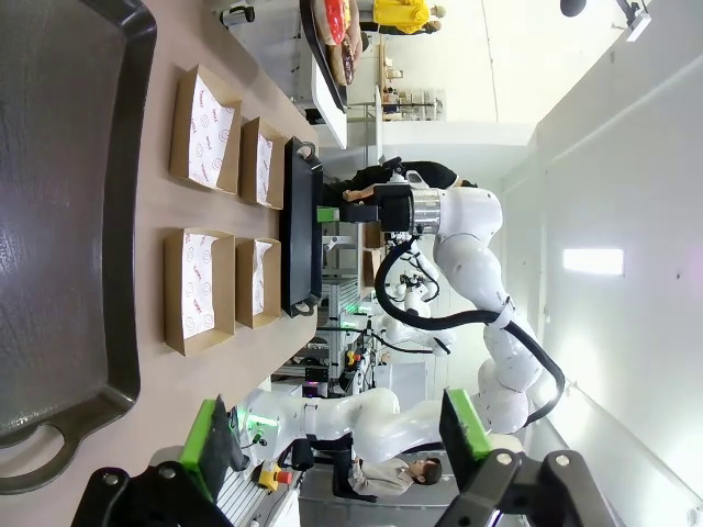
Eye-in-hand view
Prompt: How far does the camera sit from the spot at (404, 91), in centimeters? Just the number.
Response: 446.5

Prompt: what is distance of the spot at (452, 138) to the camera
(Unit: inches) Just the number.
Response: 168.1

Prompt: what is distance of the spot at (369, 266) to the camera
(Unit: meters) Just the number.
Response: 2.547

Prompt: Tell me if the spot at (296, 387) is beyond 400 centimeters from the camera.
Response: No.

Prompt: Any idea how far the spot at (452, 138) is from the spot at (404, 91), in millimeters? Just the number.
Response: 853

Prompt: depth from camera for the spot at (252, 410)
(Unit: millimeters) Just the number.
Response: 983

